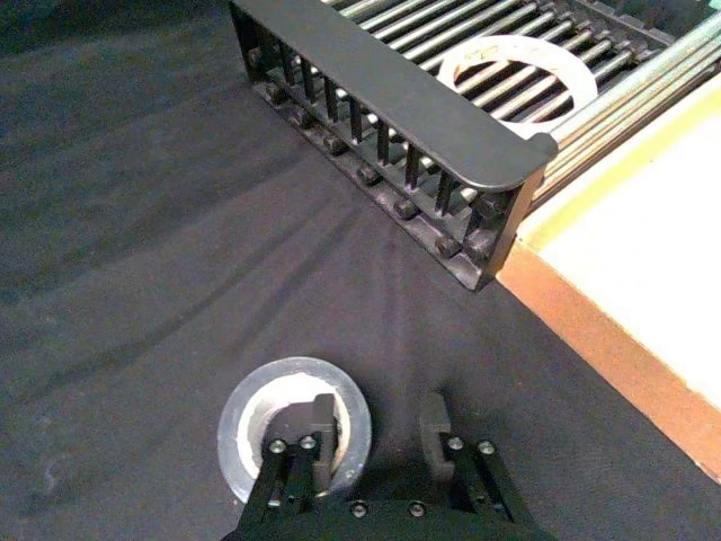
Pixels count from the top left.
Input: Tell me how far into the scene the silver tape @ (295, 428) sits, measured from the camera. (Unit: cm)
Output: 18.7
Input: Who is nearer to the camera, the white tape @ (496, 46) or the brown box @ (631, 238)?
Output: brown box
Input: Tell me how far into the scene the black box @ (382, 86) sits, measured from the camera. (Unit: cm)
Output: 17.5
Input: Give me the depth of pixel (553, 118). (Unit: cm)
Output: 27.5
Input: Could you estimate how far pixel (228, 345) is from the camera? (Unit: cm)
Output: 21.2
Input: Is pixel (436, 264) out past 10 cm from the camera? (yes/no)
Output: Yes
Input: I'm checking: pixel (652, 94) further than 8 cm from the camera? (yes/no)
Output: Yes
